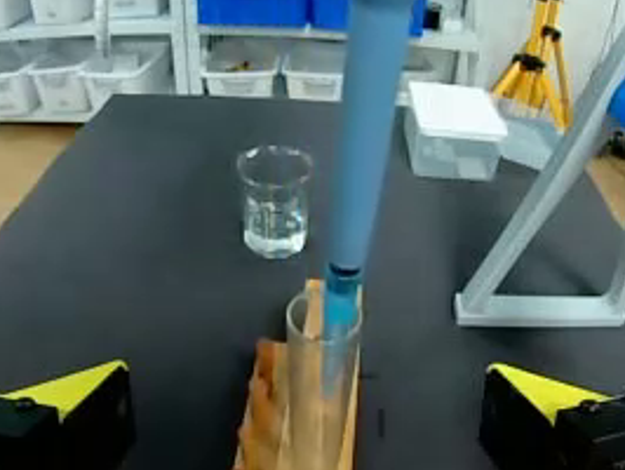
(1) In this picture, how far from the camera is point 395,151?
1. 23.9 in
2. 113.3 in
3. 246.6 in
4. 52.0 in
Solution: 1
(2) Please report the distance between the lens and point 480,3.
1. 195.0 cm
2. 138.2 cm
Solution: 1
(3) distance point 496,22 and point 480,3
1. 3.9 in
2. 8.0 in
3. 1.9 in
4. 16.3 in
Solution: 2
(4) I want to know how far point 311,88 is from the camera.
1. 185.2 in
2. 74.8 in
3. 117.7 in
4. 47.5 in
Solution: 2
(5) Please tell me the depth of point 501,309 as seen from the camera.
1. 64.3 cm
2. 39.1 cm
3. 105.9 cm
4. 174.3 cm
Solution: 2
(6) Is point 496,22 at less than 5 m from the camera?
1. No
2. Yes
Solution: 2
